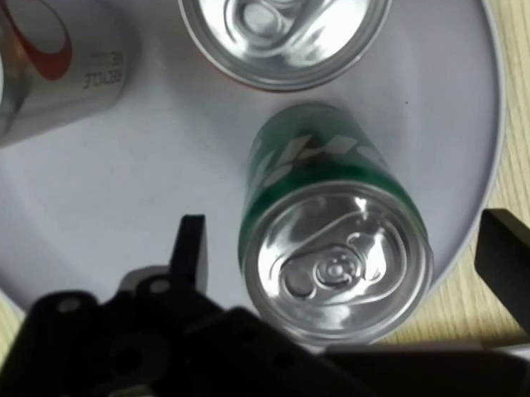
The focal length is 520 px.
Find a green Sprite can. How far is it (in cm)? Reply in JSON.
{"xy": [334, 247], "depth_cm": 14.7}
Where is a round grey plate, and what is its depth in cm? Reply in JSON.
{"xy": [65, 207], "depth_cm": 26.2}
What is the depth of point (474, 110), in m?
0.23
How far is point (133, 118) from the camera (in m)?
0.25
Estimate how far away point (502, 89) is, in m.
0.22
